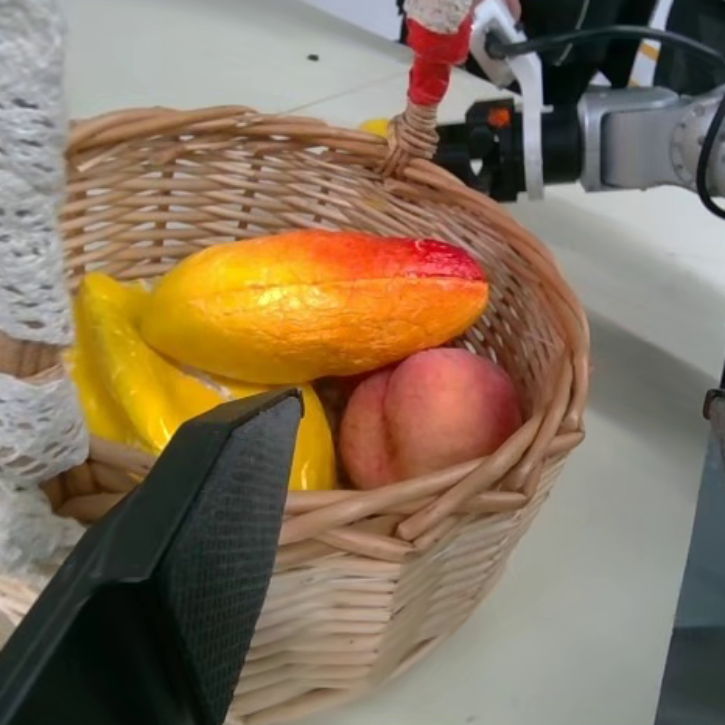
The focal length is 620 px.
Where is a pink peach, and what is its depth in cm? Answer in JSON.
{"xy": [427, 427], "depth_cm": 20.5}
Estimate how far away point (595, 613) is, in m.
0.240
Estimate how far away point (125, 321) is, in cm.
20.1
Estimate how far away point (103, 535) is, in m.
0.062
